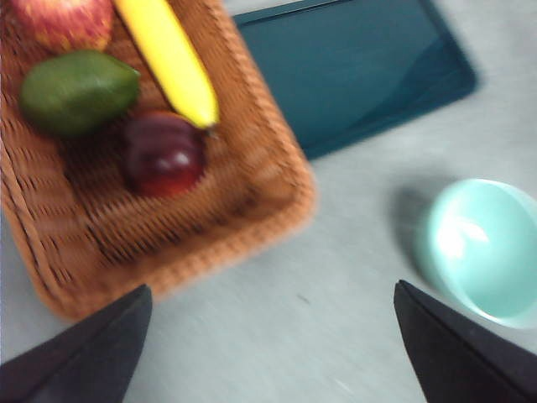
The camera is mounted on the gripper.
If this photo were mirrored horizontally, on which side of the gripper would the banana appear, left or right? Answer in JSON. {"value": "right"}
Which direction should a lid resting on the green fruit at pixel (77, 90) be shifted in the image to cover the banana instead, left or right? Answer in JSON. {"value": "right"}
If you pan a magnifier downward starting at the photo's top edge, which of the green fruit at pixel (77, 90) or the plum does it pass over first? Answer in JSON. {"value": "the green fruit"}
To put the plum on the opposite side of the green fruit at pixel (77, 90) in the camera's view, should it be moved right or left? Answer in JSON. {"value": "left"}
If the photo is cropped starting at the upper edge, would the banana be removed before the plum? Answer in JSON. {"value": "yes"}
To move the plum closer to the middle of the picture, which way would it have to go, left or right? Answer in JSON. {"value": "right"}
